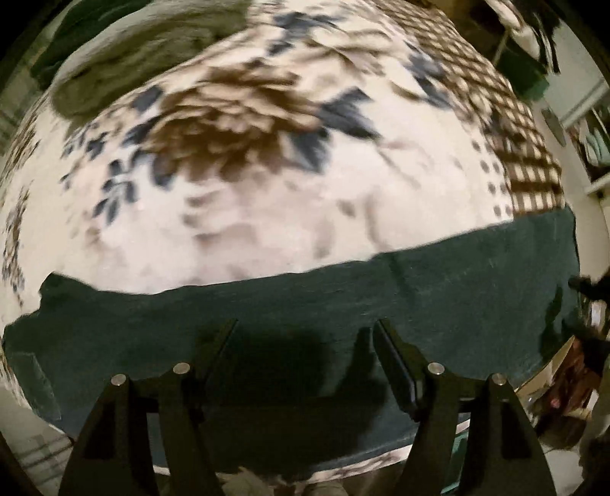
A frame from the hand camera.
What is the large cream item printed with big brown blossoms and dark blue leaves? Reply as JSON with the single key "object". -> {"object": "blanket"}
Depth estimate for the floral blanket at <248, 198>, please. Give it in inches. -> 6.4 in.
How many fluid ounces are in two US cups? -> 16 fluid ounces
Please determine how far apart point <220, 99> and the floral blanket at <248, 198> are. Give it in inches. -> 4.7 in.
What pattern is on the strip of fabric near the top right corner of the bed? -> Brown and cream checks
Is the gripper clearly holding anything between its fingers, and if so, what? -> No, nothing is clearly held
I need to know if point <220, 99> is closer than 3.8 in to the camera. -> No.
